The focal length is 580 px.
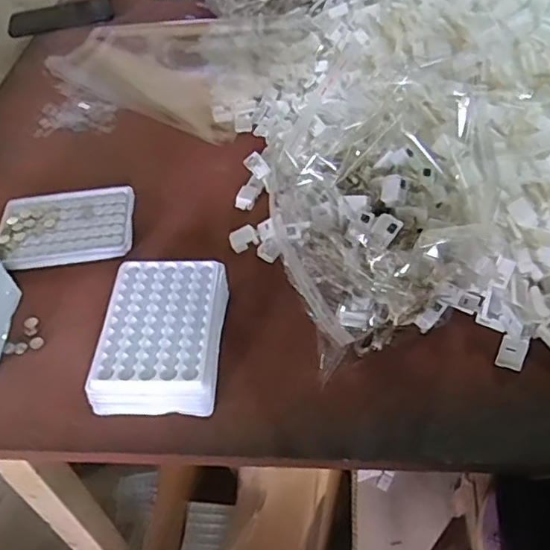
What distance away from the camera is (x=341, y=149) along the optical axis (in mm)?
625

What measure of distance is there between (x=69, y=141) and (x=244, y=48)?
0.864 ft

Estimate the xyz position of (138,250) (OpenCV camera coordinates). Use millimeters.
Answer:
(-135, -24, 567)

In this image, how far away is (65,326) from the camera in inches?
19.85

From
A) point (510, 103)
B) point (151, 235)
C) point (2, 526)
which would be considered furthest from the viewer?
point (2, 526)

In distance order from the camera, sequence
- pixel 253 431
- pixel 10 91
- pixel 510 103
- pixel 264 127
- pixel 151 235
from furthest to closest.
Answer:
pixel 10 91 > pixel 264 127 > pixel 151 235 > pixel 510 103 > pixel 253 431

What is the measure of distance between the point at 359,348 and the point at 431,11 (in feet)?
1.33

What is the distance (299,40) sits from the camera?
2.407ft

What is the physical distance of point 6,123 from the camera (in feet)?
2.31

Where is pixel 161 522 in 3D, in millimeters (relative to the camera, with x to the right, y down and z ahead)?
(-159, 346, 813)

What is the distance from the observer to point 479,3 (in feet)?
1.98

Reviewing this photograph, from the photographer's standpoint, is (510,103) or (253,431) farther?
(510,103)

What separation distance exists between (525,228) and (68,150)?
0.50 meters

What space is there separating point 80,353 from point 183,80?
1.353 ft

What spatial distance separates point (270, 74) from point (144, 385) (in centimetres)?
45.8

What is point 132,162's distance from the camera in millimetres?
649

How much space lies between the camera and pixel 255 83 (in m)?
0.72

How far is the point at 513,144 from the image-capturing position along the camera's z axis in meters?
0.52

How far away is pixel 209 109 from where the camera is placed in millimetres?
715

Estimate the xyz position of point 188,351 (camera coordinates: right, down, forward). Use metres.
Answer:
(-0.067, 0.059, 0.443)

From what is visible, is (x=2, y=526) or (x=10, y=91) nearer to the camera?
(x=10, y=91)

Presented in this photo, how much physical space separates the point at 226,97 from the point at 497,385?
473mm
